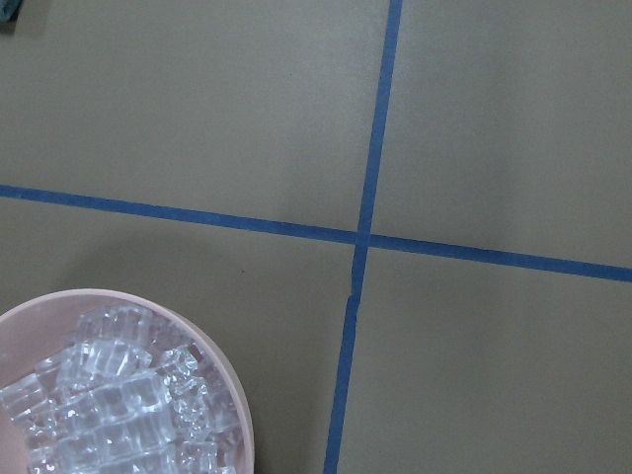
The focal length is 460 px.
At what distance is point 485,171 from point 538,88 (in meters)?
0.078

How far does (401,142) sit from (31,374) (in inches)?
12.65

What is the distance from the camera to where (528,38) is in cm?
36.1

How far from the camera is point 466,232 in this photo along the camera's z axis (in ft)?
1.150

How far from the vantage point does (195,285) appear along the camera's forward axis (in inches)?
14.37

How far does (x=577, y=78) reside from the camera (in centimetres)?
35.5

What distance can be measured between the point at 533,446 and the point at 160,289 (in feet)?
1.005

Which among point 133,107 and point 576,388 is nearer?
point 576,388

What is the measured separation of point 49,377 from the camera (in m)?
0.320

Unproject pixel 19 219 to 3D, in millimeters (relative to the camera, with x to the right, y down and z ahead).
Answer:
(-251, -13, 384)

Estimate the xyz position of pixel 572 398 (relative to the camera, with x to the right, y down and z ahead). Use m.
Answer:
(0.186, 0.119, 0.332)

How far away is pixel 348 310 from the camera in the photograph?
352 mm

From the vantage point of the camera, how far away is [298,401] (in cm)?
34.9

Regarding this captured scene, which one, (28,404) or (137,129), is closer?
(28,404)

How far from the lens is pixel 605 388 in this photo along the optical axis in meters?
0.331

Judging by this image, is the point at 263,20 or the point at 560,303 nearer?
the point at 560,303

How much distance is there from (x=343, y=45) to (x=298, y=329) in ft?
0.761

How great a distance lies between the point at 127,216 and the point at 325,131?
0.176 metres

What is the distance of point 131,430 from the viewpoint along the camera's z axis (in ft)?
0.983

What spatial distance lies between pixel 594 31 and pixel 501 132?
4.35 inches

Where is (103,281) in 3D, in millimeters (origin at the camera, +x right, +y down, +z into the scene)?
(-174, 38, 372)
